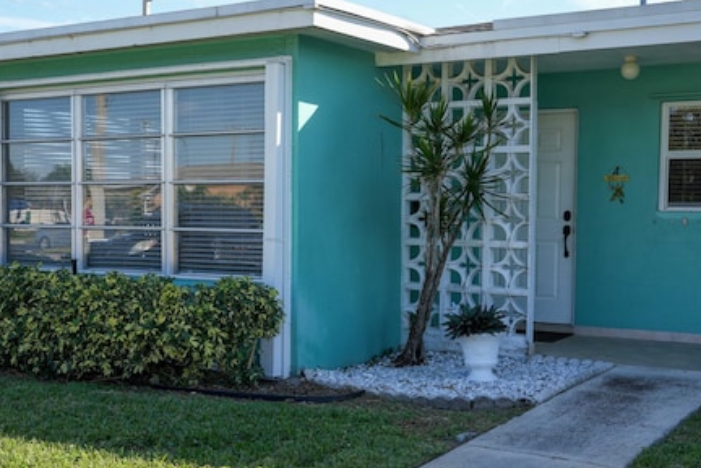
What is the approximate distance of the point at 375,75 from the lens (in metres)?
8.32

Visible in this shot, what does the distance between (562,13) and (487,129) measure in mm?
1037

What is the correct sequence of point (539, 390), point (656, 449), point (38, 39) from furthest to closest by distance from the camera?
point (38, 39)
point (539, 390)
point (656, 449)

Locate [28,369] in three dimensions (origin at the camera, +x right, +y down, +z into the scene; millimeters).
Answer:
(-2644, 1111, 7636)

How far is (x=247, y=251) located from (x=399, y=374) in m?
1.58

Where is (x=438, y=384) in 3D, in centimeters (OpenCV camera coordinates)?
(66, 112, 704)

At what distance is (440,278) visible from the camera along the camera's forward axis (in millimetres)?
8108

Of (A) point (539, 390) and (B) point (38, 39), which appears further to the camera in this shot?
(B) point (38, 39)

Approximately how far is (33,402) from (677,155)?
6.12 meters

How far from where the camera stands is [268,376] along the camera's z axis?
736 cm

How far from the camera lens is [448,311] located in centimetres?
842

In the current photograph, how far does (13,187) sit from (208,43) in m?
2.82

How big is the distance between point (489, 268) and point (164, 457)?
392 cm

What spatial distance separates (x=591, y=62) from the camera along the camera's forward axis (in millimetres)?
8706

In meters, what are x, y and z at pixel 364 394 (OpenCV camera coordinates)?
(0.10, 1.18, 6.97)

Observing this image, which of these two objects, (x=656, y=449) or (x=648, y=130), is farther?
(x=648, y=130)

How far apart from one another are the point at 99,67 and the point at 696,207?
18.3 feet

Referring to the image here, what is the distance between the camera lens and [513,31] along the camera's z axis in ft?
25.2

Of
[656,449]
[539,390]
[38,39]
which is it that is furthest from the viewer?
[38,39]

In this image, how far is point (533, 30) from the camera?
760cm

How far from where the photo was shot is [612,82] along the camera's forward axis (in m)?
9.21

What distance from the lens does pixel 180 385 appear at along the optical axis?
711 cm

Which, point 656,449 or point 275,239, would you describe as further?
point 275,239
